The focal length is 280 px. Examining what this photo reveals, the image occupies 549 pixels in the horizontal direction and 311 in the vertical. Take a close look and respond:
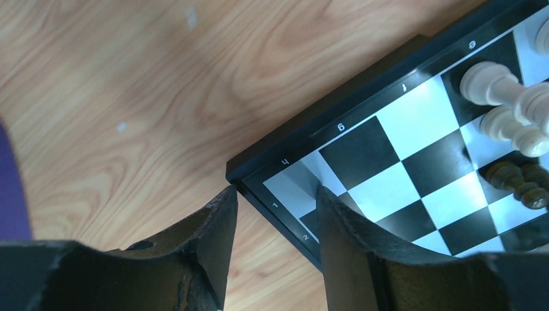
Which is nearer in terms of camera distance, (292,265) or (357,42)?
(357,42)

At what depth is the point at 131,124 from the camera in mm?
139

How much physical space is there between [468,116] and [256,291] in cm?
18.6

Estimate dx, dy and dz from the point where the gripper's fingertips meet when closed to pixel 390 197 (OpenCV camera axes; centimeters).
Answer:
(6.4, 0.4, 0.7)

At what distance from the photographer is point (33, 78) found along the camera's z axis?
124mm

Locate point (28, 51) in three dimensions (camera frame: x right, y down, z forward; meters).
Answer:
(-0.107, -0.046, 0.119)

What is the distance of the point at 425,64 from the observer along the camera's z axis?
0.121 m

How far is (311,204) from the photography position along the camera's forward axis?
0.508 ft

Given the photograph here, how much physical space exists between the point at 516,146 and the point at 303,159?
9.7cm

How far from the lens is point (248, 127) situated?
146 mm

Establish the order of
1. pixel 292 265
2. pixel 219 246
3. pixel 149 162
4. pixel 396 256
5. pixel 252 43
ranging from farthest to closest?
pixel 292 265 > pixel 149 162 > pixel 252 43 > pixel 219 246 > pixel 396 256

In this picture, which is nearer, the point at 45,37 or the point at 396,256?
the point at 396,256

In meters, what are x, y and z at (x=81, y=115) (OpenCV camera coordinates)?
(-0.096, -0.021, 0.135)

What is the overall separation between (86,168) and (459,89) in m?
0.192

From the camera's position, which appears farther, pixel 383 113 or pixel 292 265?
pixel 292 265

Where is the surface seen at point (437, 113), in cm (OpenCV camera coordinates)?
(7.5, -2.1, 13.2)

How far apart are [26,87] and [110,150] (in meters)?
0.043

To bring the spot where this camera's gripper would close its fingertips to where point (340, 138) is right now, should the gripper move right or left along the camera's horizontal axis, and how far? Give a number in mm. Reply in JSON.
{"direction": "right", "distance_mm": 31}

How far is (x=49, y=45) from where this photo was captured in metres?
0.118

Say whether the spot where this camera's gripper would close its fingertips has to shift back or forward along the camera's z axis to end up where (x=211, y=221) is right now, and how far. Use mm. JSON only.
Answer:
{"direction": "back", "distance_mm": 56}

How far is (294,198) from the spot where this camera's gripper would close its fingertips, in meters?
0.011

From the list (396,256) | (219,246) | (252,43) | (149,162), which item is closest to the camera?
(396,256)

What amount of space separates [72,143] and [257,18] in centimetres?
11.2

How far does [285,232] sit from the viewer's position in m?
0.163

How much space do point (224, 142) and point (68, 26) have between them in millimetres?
82

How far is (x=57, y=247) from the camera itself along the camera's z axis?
3.4 cm

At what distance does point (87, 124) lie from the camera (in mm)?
137
